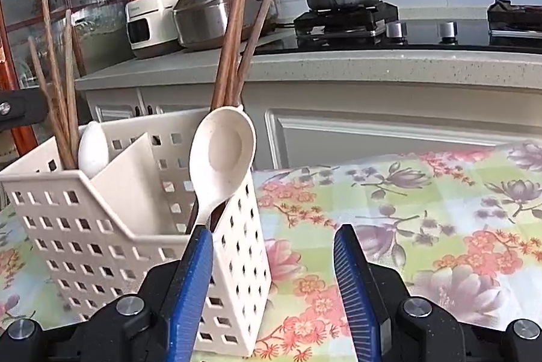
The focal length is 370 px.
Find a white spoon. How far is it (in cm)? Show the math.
Position in the image: (224, 143)
Endpoints: (189, 163), (249, 169)
Span in pixels = sqrt((249 - 189)^2 + (169 - 163)^2) = 60 px
Actual span: about 3.3 cm
Distance = focal length * actual span / span in pixels = 370 * 3.3 / 60 = 20.4 cm
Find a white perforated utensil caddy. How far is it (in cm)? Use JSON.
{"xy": [100, 232], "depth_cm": 18.8}
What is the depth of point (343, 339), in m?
0.222
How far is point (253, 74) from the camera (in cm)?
73.6
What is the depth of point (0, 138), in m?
2.245
